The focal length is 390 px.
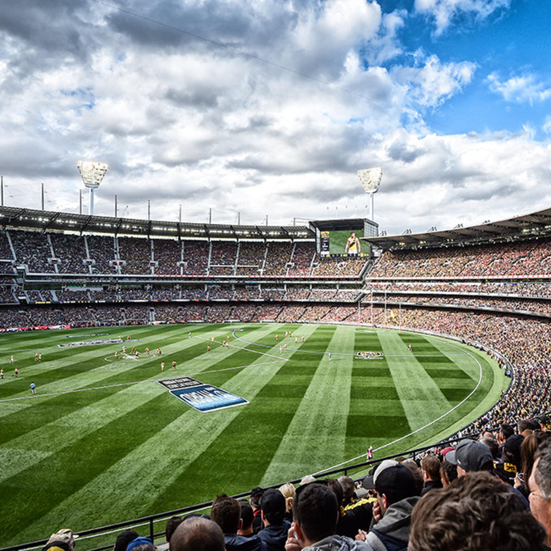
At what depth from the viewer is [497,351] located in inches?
1639

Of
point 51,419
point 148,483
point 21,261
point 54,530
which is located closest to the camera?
point 54,530

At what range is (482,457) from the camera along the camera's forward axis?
198 inches

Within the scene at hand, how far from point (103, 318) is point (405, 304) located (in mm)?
56065

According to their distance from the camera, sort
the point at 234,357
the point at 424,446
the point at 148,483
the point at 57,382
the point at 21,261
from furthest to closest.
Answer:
the point at 21,261 → the point at 234,357 → the point at 57,382 → the point at 424,446 → the point at 148,483

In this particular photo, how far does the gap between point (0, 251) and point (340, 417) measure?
7287cm

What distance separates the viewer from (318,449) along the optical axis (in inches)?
835

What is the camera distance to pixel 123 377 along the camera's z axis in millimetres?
35312

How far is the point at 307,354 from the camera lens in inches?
1769

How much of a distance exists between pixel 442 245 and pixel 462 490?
3178 inches

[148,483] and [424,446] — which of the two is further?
[424,446]

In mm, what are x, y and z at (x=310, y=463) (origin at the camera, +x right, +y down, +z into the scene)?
(1771, 9445, 19734)

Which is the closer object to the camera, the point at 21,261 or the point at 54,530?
the point at 54,530

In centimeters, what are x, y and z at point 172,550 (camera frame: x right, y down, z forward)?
(-79, 211, 300)

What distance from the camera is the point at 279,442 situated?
2205cm

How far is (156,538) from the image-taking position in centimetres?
1468

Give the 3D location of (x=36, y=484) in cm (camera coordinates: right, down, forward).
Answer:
(-1096, 958, 1798)

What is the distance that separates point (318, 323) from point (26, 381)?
5060cm

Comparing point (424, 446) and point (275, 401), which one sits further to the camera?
point (275, 401)

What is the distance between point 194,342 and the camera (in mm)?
53094

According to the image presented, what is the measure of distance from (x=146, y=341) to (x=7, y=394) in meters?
24.0

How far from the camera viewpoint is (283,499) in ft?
18.5

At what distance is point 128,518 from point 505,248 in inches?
2548
